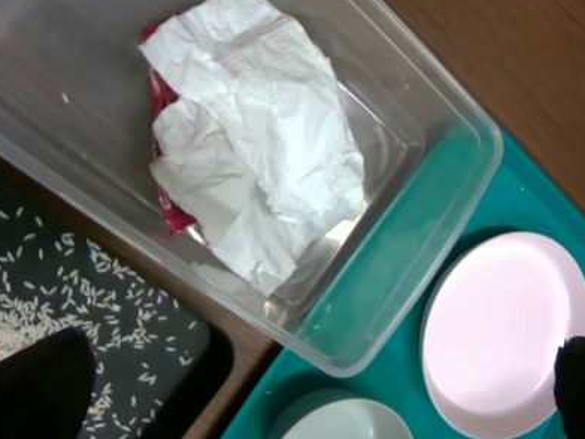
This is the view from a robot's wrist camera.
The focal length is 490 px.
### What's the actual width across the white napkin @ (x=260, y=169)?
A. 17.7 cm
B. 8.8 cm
A.

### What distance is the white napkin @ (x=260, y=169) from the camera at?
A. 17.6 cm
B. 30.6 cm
B.

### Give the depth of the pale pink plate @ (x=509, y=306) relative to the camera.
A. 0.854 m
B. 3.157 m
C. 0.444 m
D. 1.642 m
C.

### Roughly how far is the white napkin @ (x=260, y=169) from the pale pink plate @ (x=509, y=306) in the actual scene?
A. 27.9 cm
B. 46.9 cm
A.

